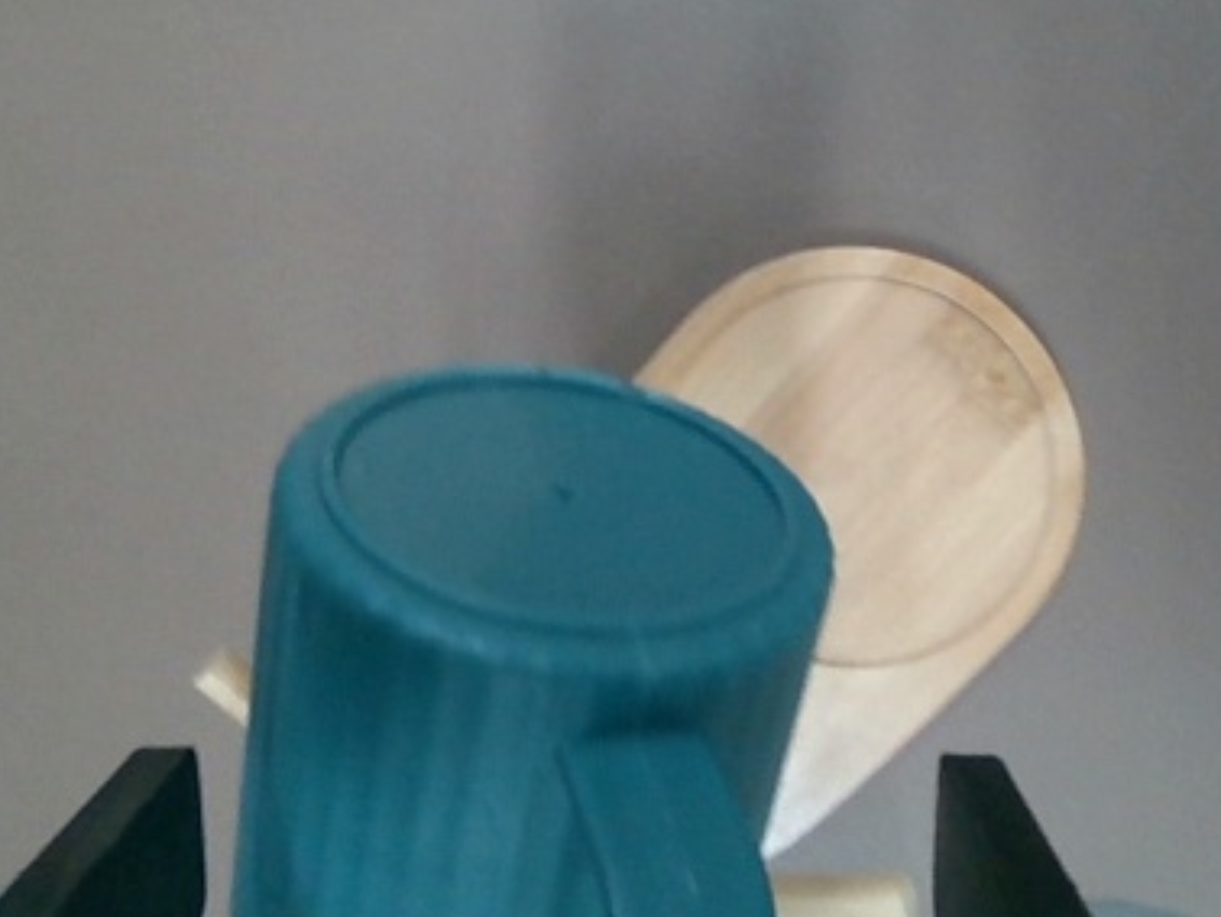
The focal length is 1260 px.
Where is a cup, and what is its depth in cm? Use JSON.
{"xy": [545, 584], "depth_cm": 14.8}
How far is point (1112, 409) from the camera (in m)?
0.384
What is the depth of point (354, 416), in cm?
17.4
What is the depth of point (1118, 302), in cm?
38.3
